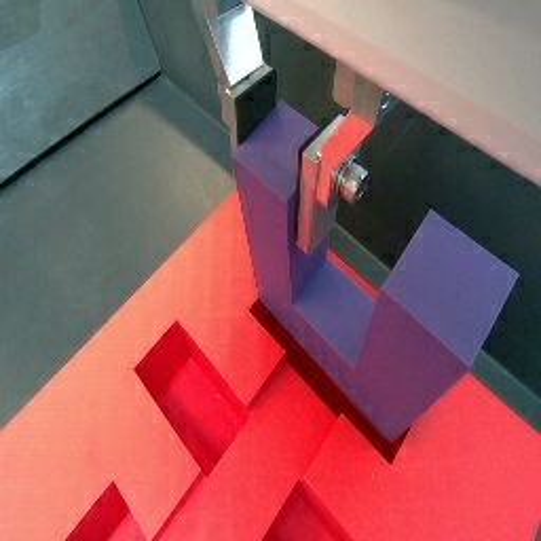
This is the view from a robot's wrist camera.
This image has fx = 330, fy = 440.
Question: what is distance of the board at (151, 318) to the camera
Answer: Depth: 8.3 inches.

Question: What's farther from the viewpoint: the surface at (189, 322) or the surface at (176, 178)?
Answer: The farther one is the surface at (176, 178).

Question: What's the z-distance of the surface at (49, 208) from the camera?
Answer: Somewhere near 12.7 inches.

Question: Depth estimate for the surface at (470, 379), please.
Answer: Close to 7.4 inches.

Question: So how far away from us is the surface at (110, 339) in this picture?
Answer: Close to 8.0 inches.

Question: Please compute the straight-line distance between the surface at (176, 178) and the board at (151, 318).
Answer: Around 6.2 inches, point to point.

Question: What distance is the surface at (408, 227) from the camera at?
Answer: That's 10.3 inches.

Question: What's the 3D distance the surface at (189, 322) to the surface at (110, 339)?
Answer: Around 1.9 inches.

